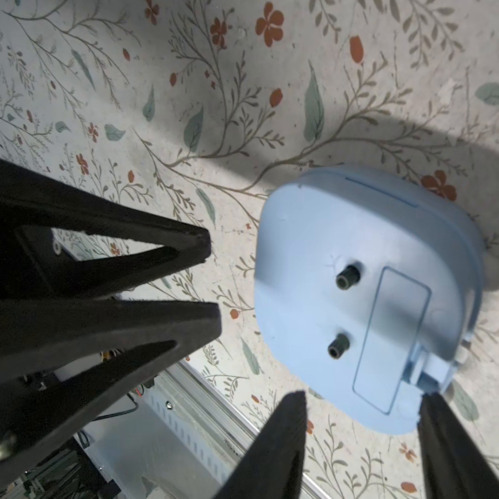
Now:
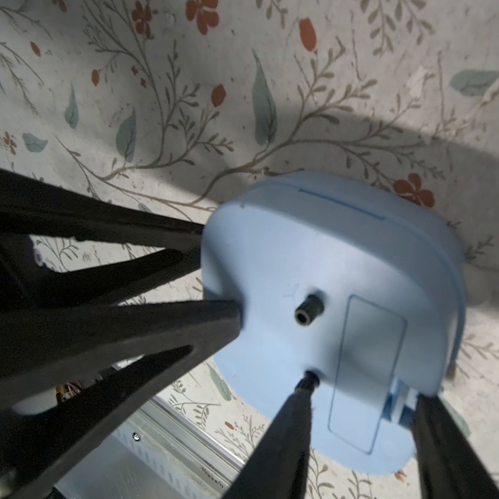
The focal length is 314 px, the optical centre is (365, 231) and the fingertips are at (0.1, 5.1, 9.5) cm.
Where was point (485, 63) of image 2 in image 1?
out of view
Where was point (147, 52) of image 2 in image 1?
[219, 60]
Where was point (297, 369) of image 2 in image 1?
[331, 332]
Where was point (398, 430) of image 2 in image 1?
[415, 391]
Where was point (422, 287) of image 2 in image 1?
[446, 263]
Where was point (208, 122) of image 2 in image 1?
[265, 119]
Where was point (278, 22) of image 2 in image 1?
[332, 38]
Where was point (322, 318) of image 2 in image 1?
[358, 286]
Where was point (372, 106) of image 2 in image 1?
[407, 111]
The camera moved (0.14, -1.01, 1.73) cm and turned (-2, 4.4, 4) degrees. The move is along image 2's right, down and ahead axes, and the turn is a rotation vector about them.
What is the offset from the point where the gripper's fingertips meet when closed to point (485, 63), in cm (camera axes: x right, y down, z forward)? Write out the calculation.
Match in image 1: out of view, so can't triangulate
Estimated depth ≈ 9.0 cm
Right of the camera ≈ 3.4 cm
Down from the camera ≈ -4.5 cm
From the fingertips = (right, down, depth) − fingertips = (3.4, -4.5, 9.0) − (0.1, 5.1, 9.5) = (3.3, -9.6, -0.5) cm
If I closed now, would that point be between the fingertips? no
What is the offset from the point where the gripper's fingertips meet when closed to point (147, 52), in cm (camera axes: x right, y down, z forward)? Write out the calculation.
Match in image 1: (219, 60)
Lens distortion: small, but non-square pixels can throw off triangulation
Estimated depth ≈ 14.0 cm
Right of the camera ≈ -9.7 cm
Down from the camera ≈ -7.4 cm
From the fingertips = (right, down, depth) − fingertips = (-9.7, -7.4, 14.0) − (0.1, 5.1, 9.5) = (-9.8, -12.5, 4.5) cm
If I closed now, would that point be between the fingertips? no
